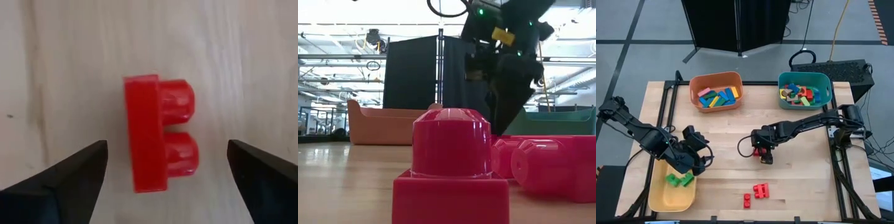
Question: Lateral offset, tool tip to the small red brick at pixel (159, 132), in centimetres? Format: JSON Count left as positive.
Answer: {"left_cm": 0.5}

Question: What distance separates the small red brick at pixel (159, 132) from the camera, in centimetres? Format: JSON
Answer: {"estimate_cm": 10.5}

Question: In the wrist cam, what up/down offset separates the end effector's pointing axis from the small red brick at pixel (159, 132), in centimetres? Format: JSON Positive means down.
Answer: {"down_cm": -0.9}

